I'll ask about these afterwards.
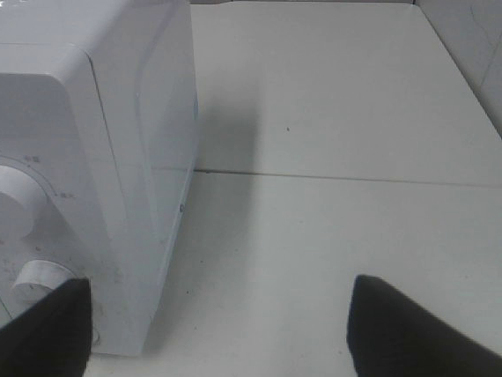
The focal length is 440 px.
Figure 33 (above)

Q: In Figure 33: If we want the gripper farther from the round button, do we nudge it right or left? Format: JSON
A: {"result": "right"}
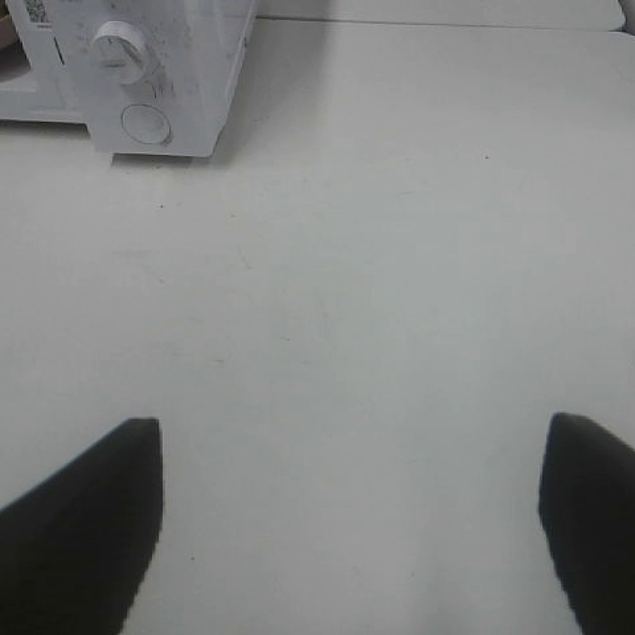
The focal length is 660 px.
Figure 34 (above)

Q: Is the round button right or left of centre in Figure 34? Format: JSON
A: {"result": "left"}
